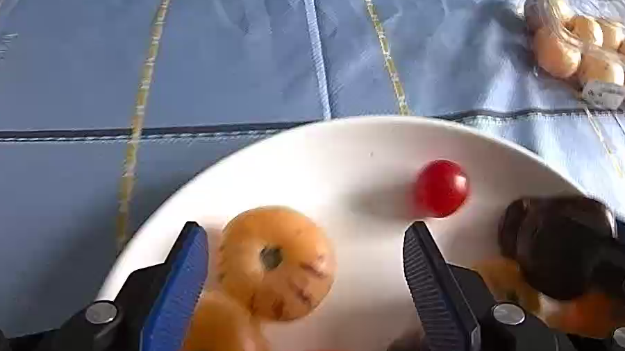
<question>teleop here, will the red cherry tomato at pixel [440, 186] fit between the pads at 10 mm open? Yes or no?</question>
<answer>No</answer>
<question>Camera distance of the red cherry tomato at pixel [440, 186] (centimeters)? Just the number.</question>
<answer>19.0</answer>
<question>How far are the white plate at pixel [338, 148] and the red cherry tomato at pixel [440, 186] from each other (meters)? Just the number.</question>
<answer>0.051</answer>
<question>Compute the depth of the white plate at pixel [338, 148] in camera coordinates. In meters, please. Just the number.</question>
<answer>0.196</answer>
